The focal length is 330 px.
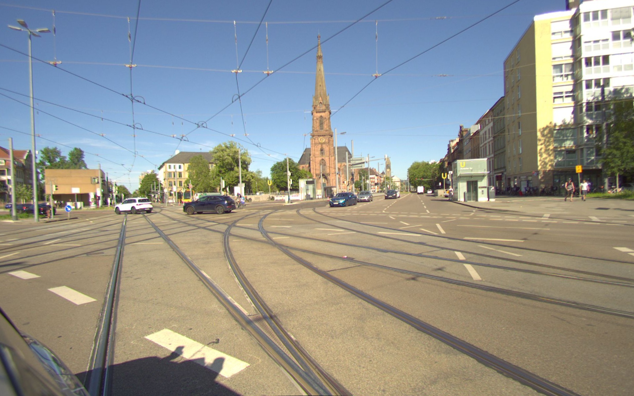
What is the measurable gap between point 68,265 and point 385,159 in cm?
4170

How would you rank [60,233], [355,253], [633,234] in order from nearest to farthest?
[355,253] → [633,234] → [60,233]

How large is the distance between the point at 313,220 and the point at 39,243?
12.8 meters

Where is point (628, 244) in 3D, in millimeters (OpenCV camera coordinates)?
(7930, 1159, 8262)

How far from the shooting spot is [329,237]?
12.1m

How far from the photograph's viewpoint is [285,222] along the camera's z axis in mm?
19196

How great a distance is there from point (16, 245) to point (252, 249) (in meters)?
10.00

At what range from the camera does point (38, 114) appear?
2018 centimetres

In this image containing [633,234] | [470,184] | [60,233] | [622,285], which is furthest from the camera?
[470,184]

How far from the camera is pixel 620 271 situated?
18.9 feet

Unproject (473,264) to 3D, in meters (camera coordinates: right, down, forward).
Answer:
(3.35, 1.36, 6.83)

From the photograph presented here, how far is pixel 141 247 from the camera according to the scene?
1100 cm

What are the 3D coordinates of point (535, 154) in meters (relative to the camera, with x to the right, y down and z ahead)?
(29.62, -5.46, 43.61)

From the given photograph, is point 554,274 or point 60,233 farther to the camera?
point 60,233

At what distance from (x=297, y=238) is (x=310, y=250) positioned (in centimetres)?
290

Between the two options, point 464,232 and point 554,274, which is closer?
point 554,274

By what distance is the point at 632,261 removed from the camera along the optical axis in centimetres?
659

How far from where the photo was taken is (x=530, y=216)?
62.1 feet

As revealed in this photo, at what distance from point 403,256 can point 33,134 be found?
2940 centimetres

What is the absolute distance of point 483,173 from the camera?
33596 mm

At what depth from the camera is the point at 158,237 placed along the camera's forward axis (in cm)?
1362

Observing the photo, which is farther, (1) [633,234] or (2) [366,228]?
(2) [366,228]

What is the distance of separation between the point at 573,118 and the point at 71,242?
53.1 meters
